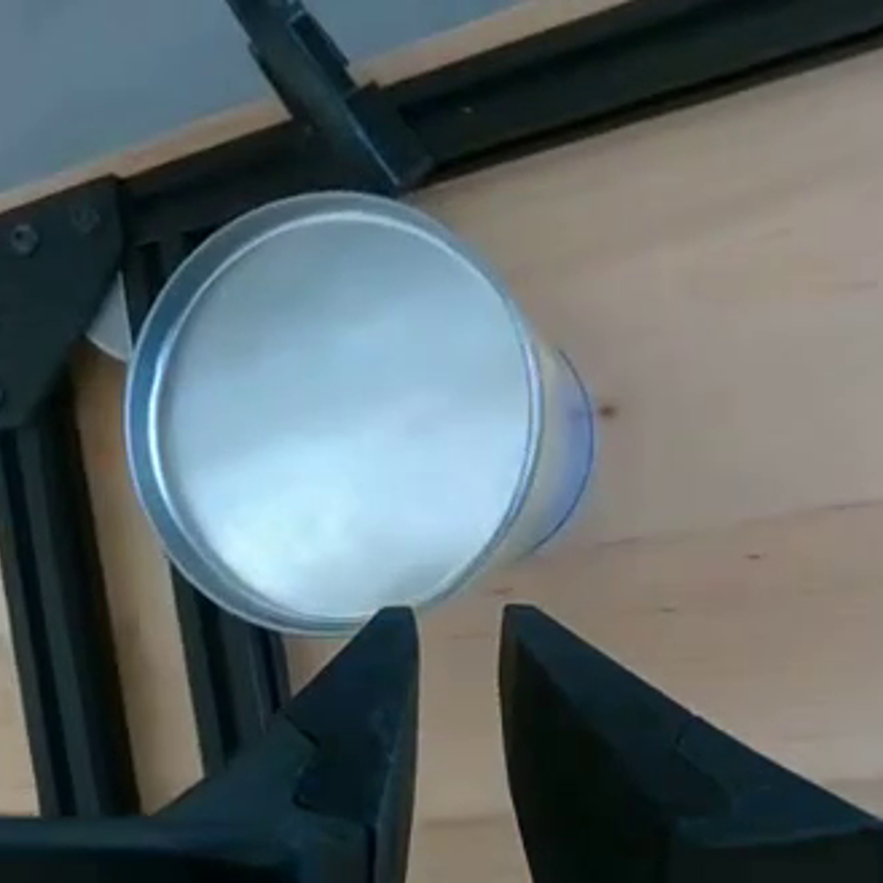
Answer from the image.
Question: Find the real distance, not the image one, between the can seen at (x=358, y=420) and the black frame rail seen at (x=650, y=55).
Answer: About 0.129m apart.

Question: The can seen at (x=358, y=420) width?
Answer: Something like 0.068m.

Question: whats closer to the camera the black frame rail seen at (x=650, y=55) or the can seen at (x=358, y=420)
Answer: It's the can.

